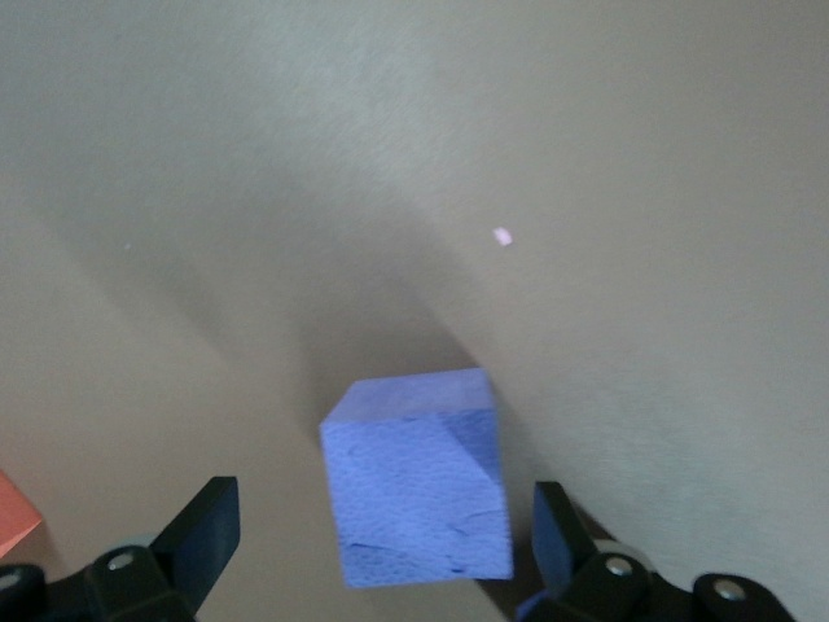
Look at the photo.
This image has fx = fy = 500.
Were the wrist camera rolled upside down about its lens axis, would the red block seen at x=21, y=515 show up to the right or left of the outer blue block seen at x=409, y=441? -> Right.
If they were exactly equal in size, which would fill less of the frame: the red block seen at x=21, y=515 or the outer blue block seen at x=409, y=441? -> The red block.
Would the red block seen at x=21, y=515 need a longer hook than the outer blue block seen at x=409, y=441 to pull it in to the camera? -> Yes.
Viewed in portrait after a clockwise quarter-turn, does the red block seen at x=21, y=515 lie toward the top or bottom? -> Top.
